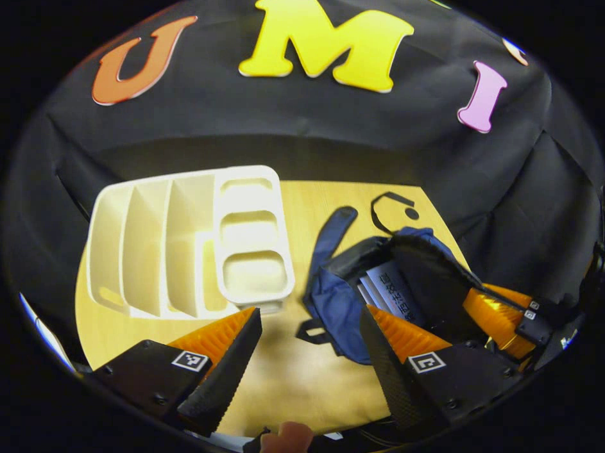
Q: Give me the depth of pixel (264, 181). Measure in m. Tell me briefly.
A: The z-distance from the camera to pixel (264, 181) is 0.319 metres.
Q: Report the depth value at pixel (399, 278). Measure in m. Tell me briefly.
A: From the lens, pixel (399, 278) is about 0.344 metres away.
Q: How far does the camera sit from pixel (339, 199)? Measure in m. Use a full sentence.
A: The distance between the camera and pixel (339, 199) comes out to 0.561 metres.
